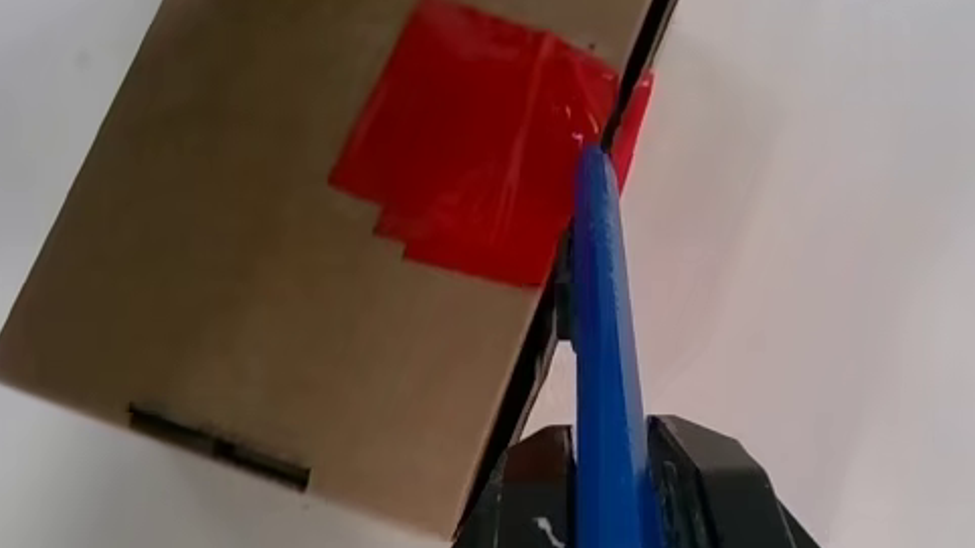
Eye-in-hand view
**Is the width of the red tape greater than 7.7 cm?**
No.

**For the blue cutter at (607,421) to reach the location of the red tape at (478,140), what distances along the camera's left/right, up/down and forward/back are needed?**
Left by 1.9 cm / up by 4.4 cm / forward by 5.5 cm.

